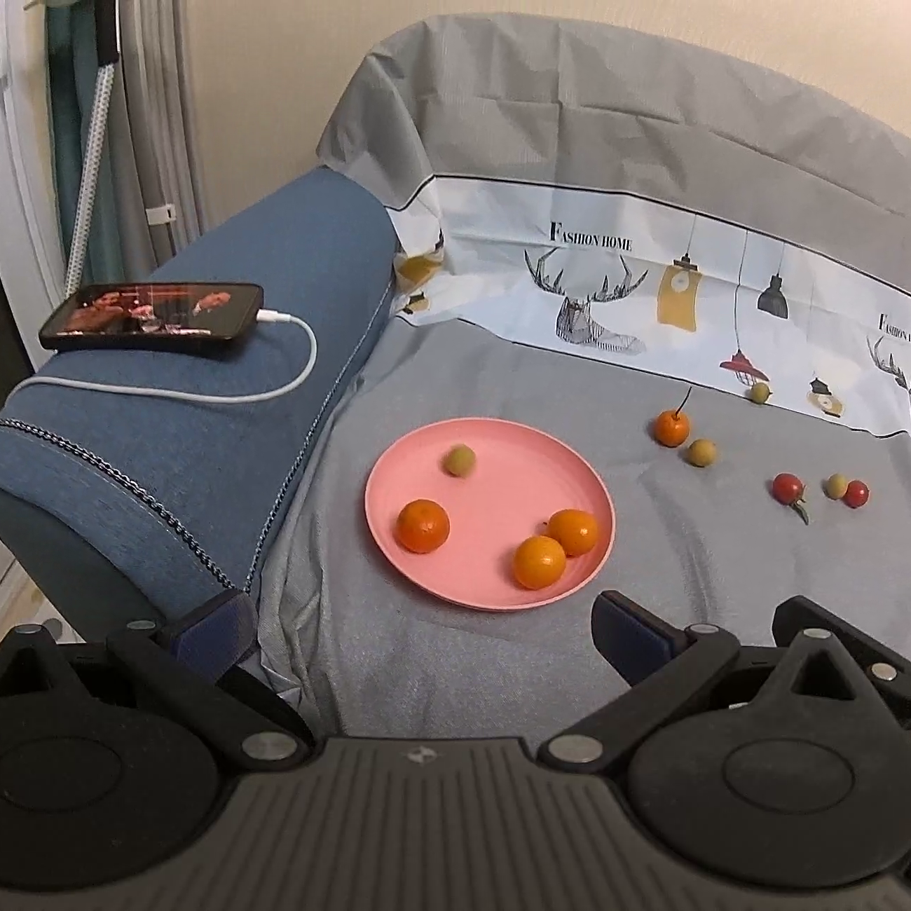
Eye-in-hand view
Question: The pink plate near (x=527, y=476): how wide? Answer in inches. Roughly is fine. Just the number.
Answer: 8

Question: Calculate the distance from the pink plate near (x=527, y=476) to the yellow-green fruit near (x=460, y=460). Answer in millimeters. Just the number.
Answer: 62

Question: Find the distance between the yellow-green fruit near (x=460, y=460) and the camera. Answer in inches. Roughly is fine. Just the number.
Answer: 18

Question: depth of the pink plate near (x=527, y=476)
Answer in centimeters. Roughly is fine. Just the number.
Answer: 46

